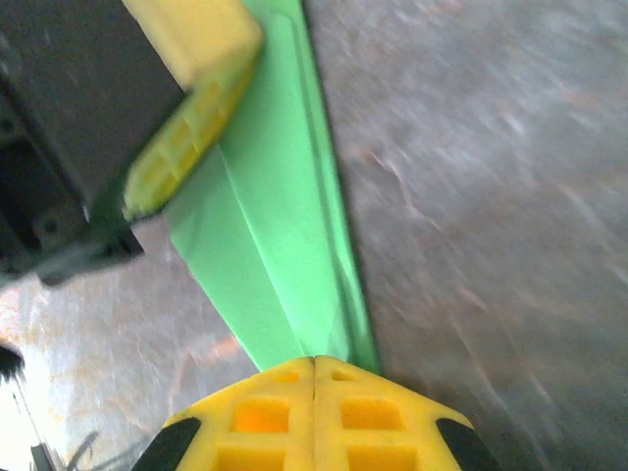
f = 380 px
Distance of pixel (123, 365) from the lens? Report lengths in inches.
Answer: 8.4 in
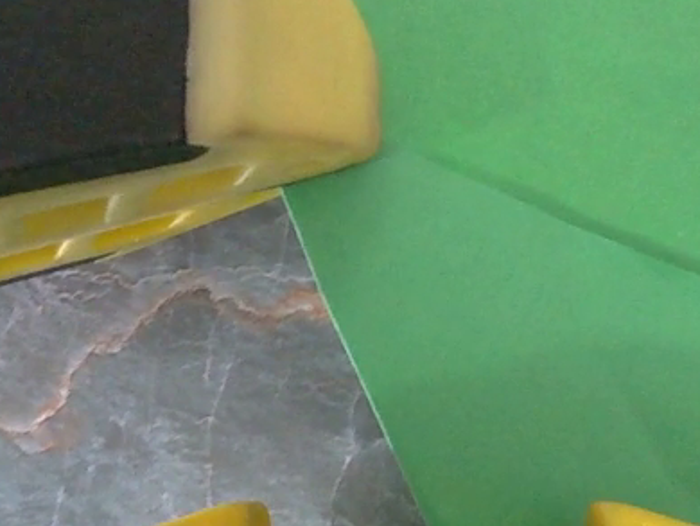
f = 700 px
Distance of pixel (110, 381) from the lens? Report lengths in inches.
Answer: 5.6 in
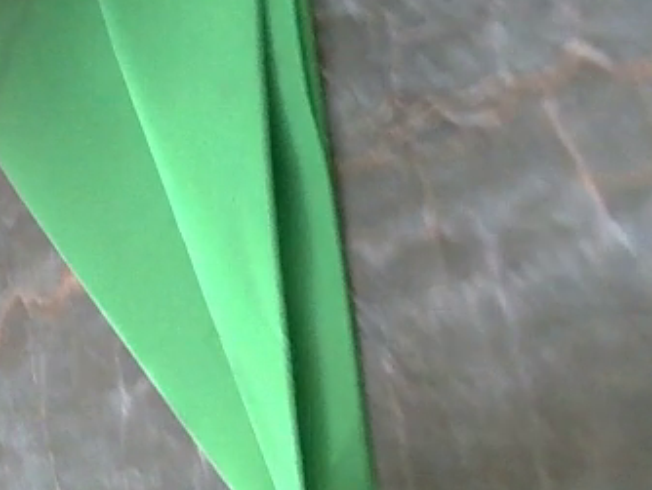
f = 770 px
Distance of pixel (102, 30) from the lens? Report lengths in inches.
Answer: 5.3 in
